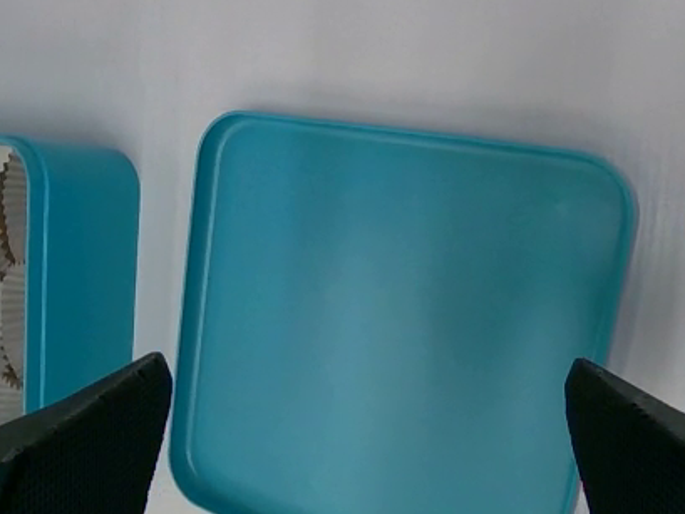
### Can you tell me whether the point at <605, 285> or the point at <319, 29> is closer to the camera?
the point at <605, 285>

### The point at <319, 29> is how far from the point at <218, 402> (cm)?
approximately 17.4 centimetres

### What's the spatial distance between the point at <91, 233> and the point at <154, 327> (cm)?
approximately 5.6 centimetres

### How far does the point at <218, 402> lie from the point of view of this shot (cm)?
approximately 31.2 centimetres

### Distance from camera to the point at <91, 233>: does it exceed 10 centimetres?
yep

